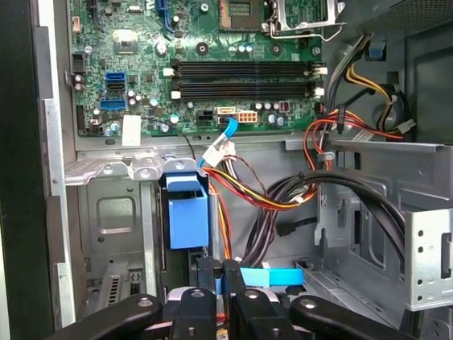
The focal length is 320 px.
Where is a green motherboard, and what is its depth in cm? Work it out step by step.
Position in the image: (169, 41)
Edges: (72, 45), (320, 45)
Apparent span = 320 - 72 = 248 px
Physical span ~ 24.5 cm
Distance = focal length * physical span / apparent span = 320 * 24.5 / 248 = 31.6 cm
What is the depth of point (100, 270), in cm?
31.6
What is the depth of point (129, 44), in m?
0.29
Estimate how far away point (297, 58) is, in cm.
32.5
